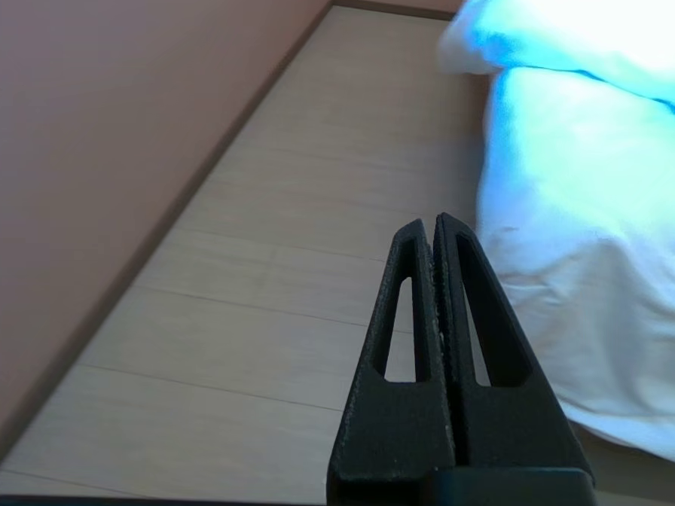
Quick one: depth of pixel (x=212, y=291)?
Options: 218.1 centimeters | 51.6 centimeters | 106.1 centimeters
Answer: 106.1 centimeters
distance from camera to pixel (x=6, y=76)?
Options: 72.1 centimeters | 33.3 centimeters
Answer: 72.1 centimeters
Check: pixel (x=277, y=132) nearer than 87 centimeters to camera?
Options: No | Yes
Answer: No
Please compare pixel (x=84, y=71) and pixel (x=213, y=16) and say which is nearer to the camera.
Options: pixel (x=213, y=16) | pixel (x=84, y=71)
Answer: pixel (x=84, y=71)
Need depth of pixel (x=75, y=103) from the camera.
Options: 85.3 centimeters | 167.5 centimeters
Answer: 85.3 centimeters
